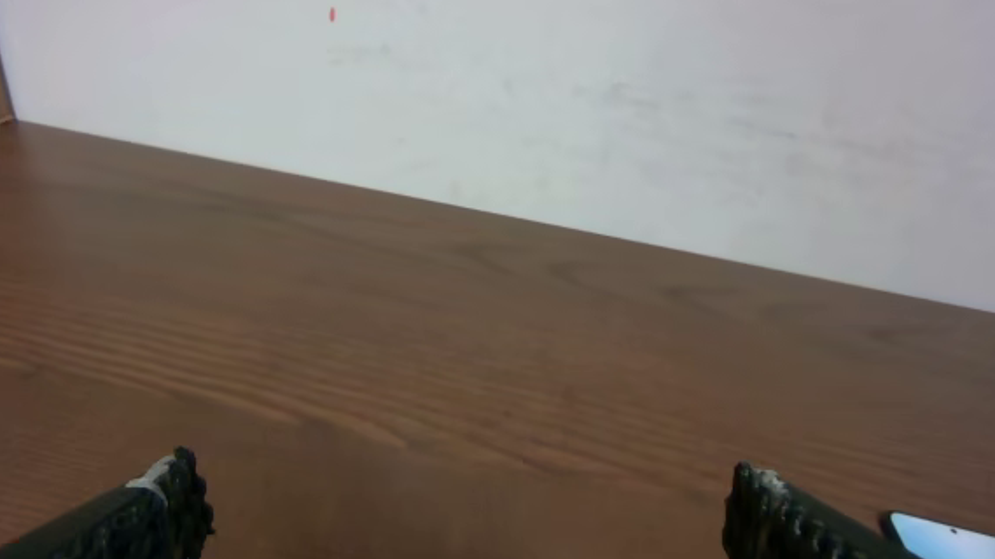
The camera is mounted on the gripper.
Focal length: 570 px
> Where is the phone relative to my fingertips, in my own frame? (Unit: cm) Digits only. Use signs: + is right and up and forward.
(27.9, -19.0, 14.4)
